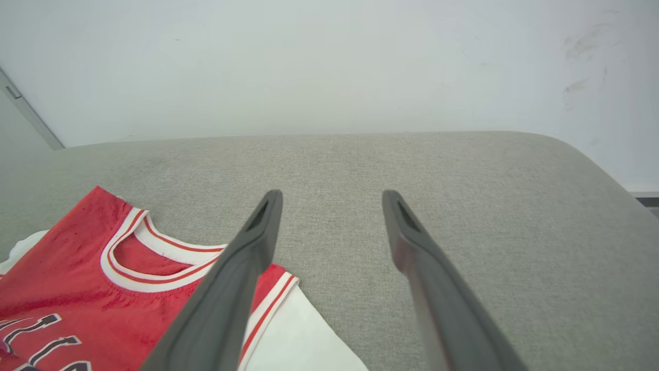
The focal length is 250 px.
[request] Tell me how much more distant point 604,209 is than point 292,348. Report lengths in cm.
[reply] around 8.9 cm
[request] Measure the straight-line distance from point 320,345 to point 215,96. Report lengths in cm.
[reply] around 59.6 cm
[request] Camera distance of point 320,345? Report lengths in cm.
[reply] around 19.2 cm
[request] So which is further, point 215,96 or point 203,220?
[reply] point 215,96
[request] Out of point 176,103 and point 518,297, which is closer in?
[reply] point 518,297
[request] how far away is point 176,103 from point 203,220
Report lengths in cm.
[reply] around 47.3 cm
